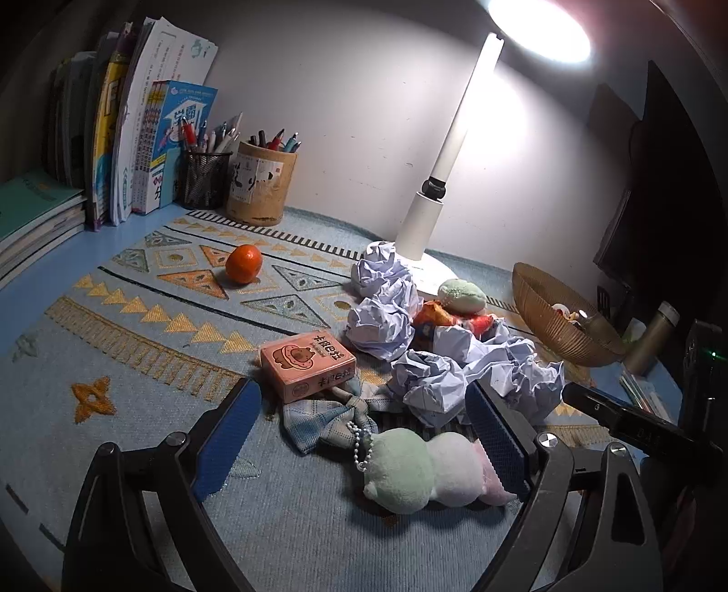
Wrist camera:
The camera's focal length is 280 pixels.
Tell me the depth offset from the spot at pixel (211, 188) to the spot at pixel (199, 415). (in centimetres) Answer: Depth difference is -24.7 cm.
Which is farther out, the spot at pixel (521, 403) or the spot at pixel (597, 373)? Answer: The spot at pixel (597, 373), by depth.
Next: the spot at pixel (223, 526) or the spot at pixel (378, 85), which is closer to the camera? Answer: The spot at pixel (223, 526) is nearer.
